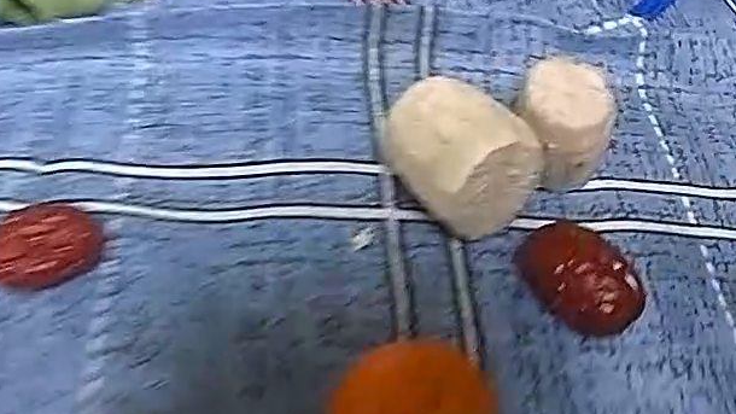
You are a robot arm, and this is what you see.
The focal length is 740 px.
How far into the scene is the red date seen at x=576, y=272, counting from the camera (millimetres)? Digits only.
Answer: 163
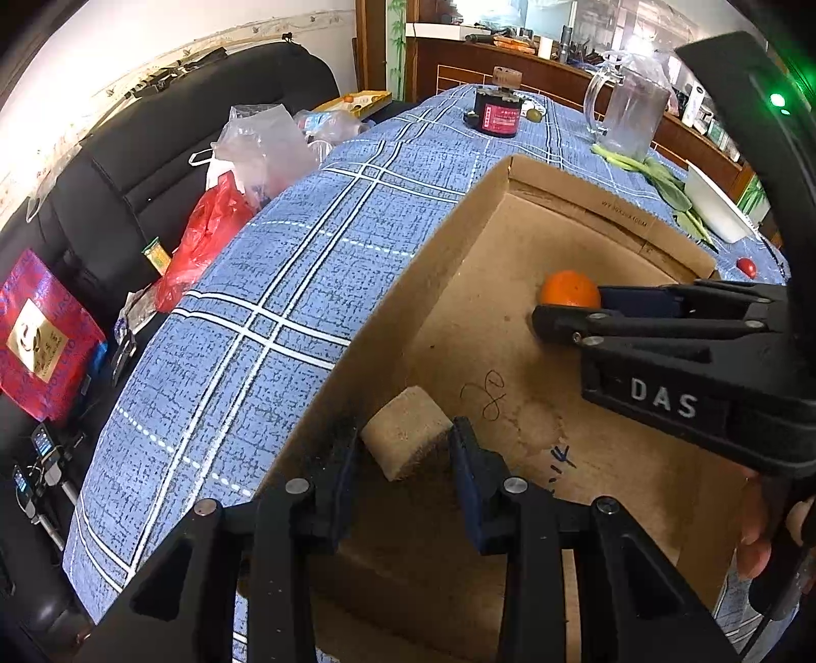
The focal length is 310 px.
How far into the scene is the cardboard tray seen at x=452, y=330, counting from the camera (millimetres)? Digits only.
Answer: 158
